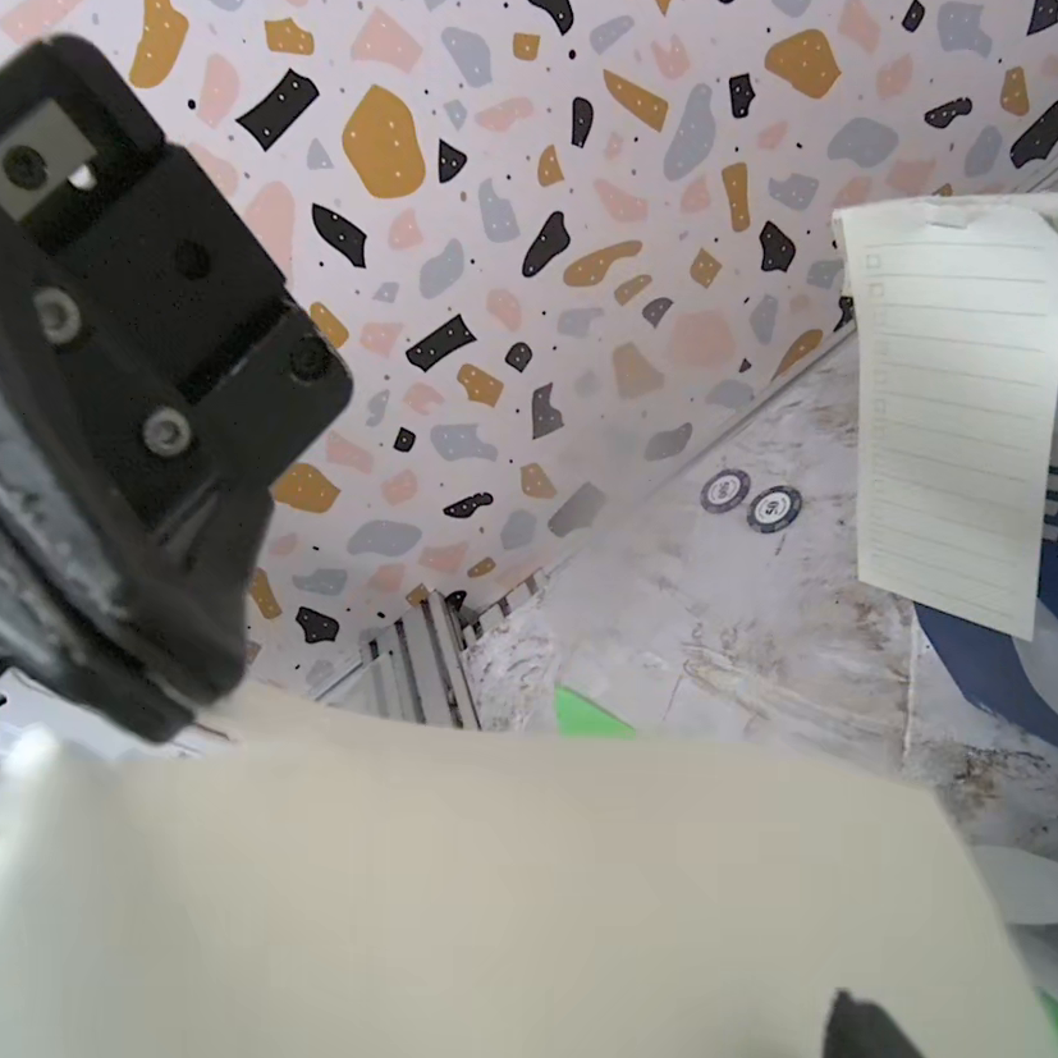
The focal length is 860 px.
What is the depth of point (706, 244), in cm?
70.2
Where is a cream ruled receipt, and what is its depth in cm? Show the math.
Location: (957, 265)
Edges: (950, 200), (974, 620)
Apparent size = sqrt((974 - 950)^2 + (620 - 200)^2) = 421 px
Physical size ≈ 13.6 cm
Depth = focal length * physical size / apparent size = 860 * 13.6 / 421 = 27.8 cm
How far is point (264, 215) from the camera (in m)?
0.599
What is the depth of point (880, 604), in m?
0.519
